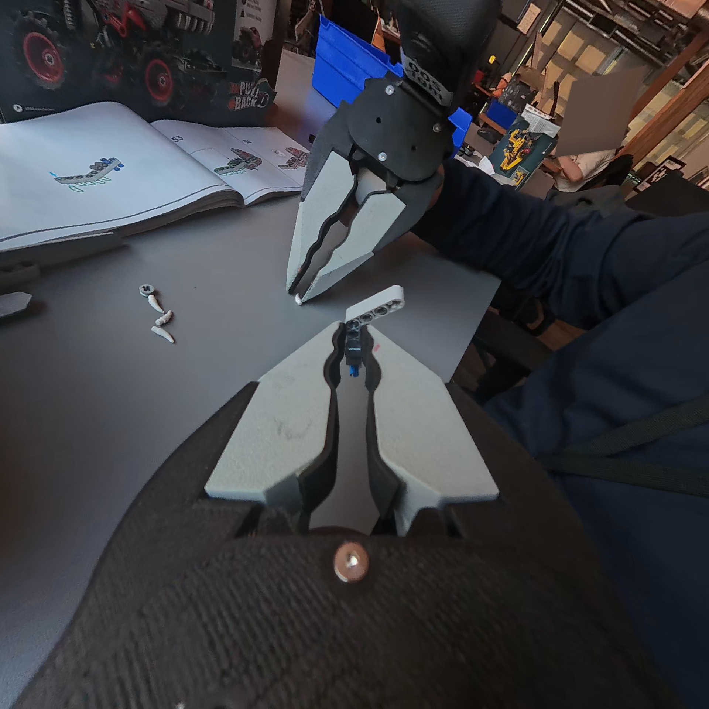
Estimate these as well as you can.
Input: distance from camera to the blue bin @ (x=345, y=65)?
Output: 56 centimeters.
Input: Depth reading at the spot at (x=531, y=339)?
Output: 51 centimeters.
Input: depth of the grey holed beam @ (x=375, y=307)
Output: 13 centimeters.
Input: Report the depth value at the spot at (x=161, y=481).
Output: 7 centimeters.
